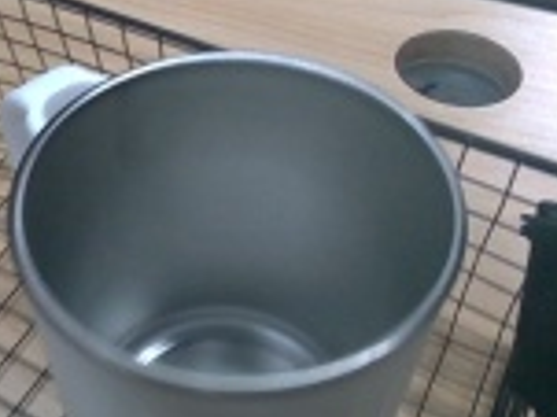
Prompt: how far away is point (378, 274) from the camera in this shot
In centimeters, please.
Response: Roughly 20.4 centimeters.

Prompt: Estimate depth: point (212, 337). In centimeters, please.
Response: 24.8 centimeters from the camera.

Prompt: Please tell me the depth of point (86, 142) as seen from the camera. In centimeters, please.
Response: Its depth is about 17.8 centimeters.

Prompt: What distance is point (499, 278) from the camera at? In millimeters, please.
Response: Close to 279 millimeters.

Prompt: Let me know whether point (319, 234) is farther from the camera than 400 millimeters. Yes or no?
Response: no

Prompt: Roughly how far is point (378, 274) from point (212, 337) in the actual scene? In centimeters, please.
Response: It comes to 6.6 centimeters.

